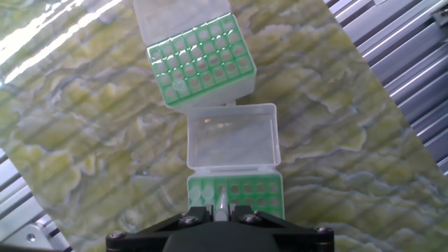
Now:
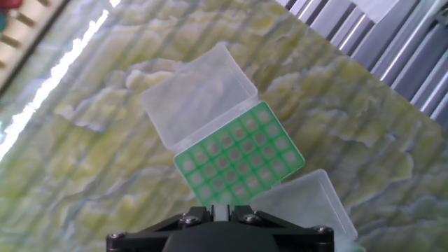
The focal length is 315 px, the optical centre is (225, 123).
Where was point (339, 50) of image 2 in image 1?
[335, 18]
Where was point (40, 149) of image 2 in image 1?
[55, 23]
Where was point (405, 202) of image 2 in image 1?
[346, 170]
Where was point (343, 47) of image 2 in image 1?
[338, 17]
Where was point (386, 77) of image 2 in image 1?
[368, 56]
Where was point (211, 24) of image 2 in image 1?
out of view
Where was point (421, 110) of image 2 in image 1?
[390, 95]
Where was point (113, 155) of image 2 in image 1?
[111, 47]
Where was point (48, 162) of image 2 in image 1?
[58, 35]
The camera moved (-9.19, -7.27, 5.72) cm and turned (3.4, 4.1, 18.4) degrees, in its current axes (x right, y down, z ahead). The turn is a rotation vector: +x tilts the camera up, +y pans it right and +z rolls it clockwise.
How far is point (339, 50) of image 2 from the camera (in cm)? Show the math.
Match in image 1: (335, 18)
Lens distortion: small
Corrected for the turn = (335, 18) rotated by (-3.4, -4.1, -18.4) degrees = (275, 15)
Shift in x = 275 − 339 = -64 px
Pixels from centre = 275 − 225 = 50 px
Depth = (focal length × move right − pixels from centre × move ahead) / shift = (315 × (-9.19) − 50 × 5.72) / (-64) = (-2894.85 − 286) / (-64) = -3180.85 / (-64) = 49.7 cm
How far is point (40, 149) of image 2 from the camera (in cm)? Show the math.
Match in image 1: (55, 23)
Lens distortion: small
Corrected for the turn = (55, 23) rotated by (-3.4, -4.1, -18.4) degrees = (6, 103)
Shift in y = 103 − 149 = -46 px
Pixels from centre = 103 − 123 = -20 px
Depth = (focal length × move down − pixels from centre × move ahead) / shift = (315 × (-7.27) − (-20) × 5.72) / (-46) = (-2290.05 − (-114.4)) / (-46) = -2175.65 / (-46) = 47.3 cm
